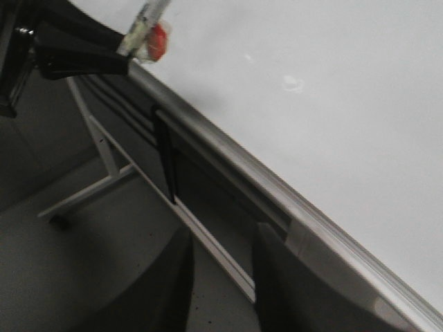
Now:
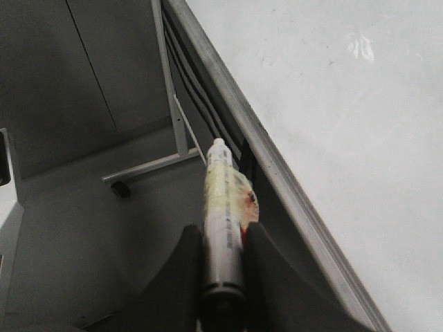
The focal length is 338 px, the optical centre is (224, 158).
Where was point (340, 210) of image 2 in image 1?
[206, 100]
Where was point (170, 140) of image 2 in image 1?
[100, 167]
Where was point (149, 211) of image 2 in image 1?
[94, 237]
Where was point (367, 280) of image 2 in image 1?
[228, 133]
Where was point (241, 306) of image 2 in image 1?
moved
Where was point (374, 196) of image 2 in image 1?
[220, 81]
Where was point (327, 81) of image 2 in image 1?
[179, 25]
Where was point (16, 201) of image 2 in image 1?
out of view
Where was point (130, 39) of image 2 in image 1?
[37, 73]
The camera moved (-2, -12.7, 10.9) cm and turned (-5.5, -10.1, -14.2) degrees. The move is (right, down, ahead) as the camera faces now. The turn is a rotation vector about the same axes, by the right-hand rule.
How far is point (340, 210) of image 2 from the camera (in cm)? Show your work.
Match in image 1: (206, 100)
Lens distortion: small
Without the rotation = (206, 100) rotated by (5.5, 10.1, 14.2) degrees = (285, 70)
Parallax in y = 70 - 210 = -140 px
Pixels from centre = 70 - 158 = -88 px
Depth = (focal length * move down - pixels from centre * move ahead) / parallax = (338 * (-12.7) - (-88) * 10.9) / (-140) = (-4292.6 - (-959.2)) / (-140) = -3333.4 / (-140) = 23.8 cm
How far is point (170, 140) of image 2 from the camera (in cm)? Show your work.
Match in image 1: (100, 167)
Lens distortion: small
Without the rotation = (100, 167) rotated by (5.5, 10.1, 14.2) degrees = (168, 113)
Parallax in y = 113 - 140 = -27 px
Pixels from centre = 113 - 158 = -45 px
Depth = (focal length * move down - pixels from centre * move ahead) / parallax = (338 * (-12.7) - (-45) * 10.9) / (-27) = (-4292.6 - (-490.5)) / (-27) = -3802.1 / (-27) = 140.8 cm
